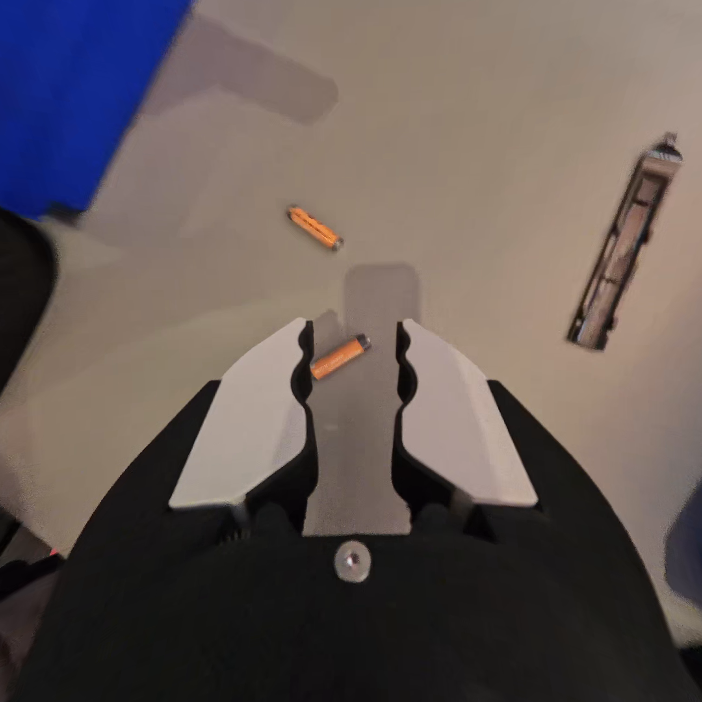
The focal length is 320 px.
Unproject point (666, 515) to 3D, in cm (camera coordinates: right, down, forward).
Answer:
(17.6, 9.1, 17.6)

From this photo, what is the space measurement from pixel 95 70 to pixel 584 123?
317 millimetres

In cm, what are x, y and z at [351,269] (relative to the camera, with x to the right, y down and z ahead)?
(0.0, -5.5, 21.2)

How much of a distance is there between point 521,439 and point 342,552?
49 mm

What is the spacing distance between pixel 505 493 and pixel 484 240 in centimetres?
17.5

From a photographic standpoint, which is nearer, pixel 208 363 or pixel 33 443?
pixel 208 363

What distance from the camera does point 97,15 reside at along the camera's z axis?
0.633ft

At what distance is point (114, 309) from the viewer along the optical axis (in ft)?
0.79

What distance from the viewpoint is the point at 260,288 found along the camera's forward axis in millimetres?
222

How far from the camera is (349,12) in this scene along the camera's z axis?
21.9 centimetres

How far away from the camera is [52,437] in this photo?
24.5 centimetres

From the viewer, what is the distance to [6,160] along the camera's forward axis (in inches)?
7.48

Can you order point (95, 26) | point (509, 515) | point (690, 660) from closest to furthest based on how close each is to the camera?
1. point (509, 515)
2. point (690, 660)
3. point (95, 26)

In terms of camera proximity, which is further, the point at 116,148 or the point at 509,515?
the point at 116,148

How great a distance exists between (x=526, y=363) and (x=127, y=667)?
204 mm

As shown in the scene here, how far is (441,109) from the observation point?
205mm

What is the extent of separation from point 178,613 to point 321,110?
0.888 ft

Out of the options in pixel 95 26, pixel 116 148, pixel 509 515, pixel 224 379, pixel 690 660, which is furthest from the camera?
pixel 116 148

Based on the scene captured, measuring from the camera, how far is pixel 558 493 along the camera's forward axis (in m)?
0.06

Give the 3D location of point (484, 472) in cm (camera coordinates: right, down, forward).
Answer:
(2.9, 2.6, 6.8)

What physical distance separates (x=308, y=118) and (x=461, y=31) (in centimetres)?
11.7

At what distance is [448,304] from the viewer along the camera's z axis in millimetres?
200
